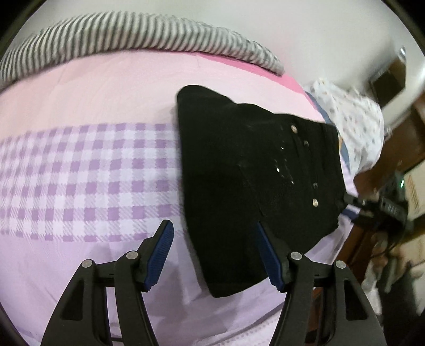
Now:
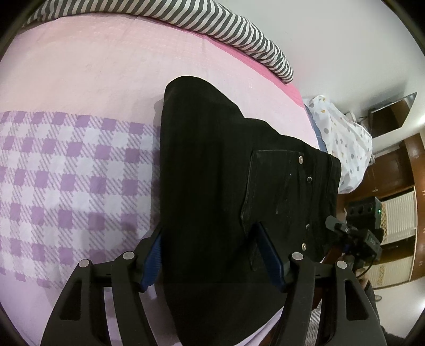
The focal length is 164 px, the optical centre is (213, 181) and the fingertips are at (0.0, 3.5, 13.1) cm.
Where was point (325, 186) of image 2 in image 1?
[324, 149]
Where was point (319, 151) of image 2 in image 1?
[312, 121]
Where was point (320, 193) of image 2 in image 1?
[320, 156]
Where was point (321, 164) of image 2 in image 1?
[314, 130]
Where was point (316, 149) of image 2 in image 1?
[308, 120]
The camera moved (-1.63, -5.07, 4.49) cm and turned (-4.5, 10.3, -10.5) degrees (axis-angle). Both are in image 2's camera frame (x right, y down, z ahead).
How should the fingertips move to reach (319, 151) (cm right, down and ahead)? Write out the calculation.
Match in image 1: (312, 121)
Lens distortion: too large to triangulate
Depth ≈ 20.1 cm
Right of the camera ≈ 15.6 cm
Down from the camera ≈ -4.3 cm
From the fingertips = (right, down, depth) − fingertips = (15.6, -4.3, 20.1) − (0.0, 3.5, 13.1) = (15.6, -7.8, 7.0) cm
If I closed now, would that point be between the fingertips? no
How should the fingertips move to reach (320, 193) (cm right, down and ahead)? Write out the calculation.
Match in image 1: (320, 156)
Lens distortion: too large to triangulate
Depth ≈ 19.6 cm
Right of the camera ≈ 15.1 cm
Down from the camera ≈ 1.7 cm
From the fingertips = (right, down, depth) − fingertips = (15.1, 1.7, 19.6) − (0.0, 3.5, 13.1) = (15.1, -1.8, 6.5) cm
If I closed now, would that point be between the fingertips? no
